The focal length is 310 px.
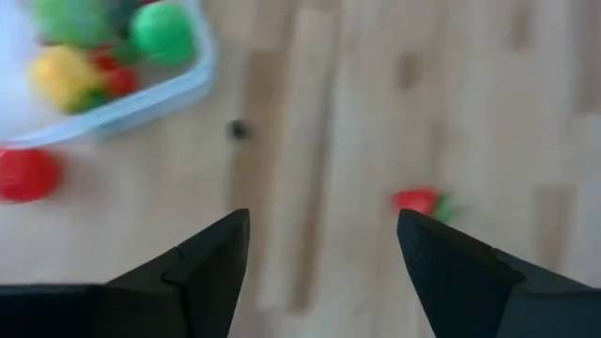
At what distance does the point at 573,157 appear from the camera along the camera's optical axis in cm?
26.4

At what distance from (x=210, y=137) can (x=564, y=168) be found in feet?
1.025

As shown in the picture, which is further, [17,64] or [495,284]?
[17,64]

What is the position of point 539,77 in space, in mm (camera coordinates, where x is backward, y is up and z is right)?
(-275, 87, 217)

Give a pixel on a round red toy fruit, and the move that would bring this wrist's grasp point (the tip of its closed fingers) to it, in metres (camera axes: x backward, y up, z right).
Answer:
(26, 175), offset (-0.124, 0.017, -0.225)

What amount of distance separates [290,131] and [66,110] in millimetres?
179

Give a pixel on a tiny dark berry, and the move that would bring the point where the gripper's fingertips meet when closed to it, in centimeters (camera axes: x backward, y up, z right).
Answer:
[239, 130], offset (-16.1, 5.5, -6.6)

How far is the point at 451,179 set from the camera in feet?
0.865

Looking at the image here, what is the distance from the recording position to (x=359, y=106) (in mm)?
274

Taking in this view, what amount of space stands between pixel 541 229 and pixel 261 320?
249mm

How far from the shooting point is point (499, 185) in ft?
0.861

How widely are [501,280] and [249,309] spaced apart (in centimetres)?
22.8

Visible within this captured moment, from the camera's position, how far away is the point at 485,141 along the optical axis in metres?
0.268

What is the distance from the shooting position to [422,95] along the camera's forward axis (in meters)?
0.274

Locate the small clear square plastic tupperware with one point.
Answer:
[179, 90]

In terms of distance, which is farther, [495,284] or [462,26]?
[462,26]

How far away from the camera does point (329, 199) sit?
262mm

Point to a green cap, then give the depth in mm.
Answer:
(447, 208), 260 mm

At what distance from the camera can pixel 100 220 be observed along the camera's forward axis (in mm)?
262

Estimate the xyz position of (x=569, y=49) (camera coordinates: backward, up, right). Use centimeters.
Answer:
(-27.9, 11.4, 24.7)
